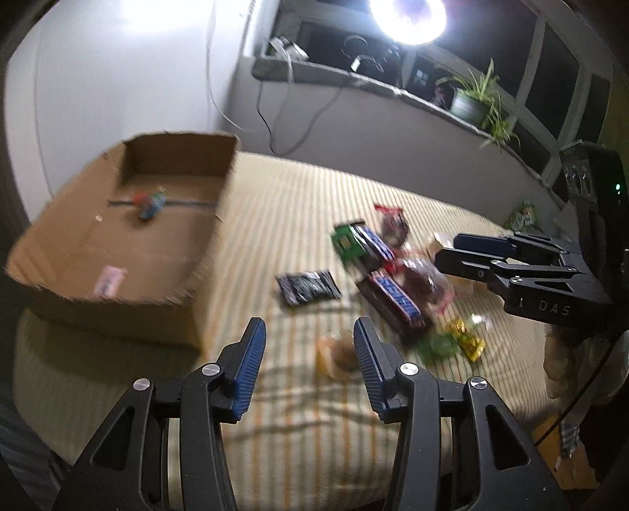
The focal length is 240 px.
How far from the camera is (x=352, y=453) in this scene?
112 mm

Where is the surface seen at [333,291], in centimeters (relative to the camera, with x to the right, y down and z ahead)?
(2.0, 2.5, 20.0)

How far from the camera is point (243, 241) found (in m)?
0.225

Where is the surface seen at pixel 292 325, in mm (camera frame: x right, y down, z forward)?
(-13, 47, 171)

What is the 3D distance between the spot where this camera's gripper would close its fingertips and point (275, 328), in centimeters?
4.6

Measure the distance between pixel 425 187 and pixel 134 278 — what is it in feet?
2.763

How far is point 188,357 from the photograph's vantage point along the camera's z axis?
0.134 m

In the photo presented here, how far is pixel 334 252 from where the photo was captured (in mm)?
246

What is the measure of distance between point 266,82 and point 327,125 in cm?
22.2

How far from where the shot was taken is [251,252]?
0.711 feet

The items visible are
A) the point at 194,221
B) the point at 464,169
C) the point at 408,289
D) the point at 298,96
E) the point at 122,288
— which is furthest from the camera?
the point at 464,169

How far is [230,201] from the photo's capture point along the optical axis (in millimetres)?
268

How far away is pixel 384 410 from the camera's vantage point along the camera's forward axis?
0.063 m

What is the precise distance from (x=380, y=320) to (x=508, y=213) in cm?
103.5

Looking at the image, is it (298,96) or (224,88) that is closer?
(224,88)

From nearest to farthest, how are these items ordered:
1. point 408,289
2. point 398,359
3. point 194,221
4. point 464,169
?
point 398,359 → point 408,289 → point 194,221 → point 464,169

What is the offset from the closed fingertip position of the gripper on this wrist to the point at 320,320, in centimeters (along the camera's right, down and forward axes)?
(0.8, 1.1, 4.9)

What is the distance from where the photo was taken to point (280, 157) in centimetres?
69.9

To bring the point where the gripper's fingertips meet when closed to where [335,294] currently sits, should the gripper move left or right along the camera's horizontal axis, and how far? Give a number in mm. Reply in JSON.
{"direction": "right", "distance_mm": 21}

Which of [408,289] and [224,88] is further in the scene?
[224,88]

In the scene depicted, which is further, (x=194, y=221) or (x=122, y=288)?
(x=194, y=221)

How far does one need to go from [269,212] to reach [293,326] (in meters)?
0.144

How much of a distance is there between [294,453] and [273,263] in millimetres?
154

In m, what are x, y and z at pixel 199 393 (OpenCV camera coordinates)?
(-0.034, 0.041, 0.061)

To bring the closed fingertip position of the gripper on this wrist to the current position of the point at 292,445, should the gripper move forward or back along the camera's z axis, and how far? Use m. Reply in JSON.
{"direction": "back", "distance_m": 0.020}

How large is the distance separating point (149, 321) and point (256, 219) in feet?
0.561

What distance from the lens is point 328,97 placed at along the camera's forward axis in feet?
1.859
